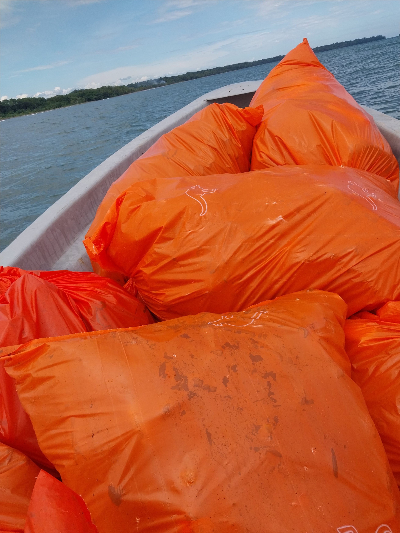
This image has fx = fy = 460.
measured depth of the orange plastic bag @ (193, 151): 1.30 metres.
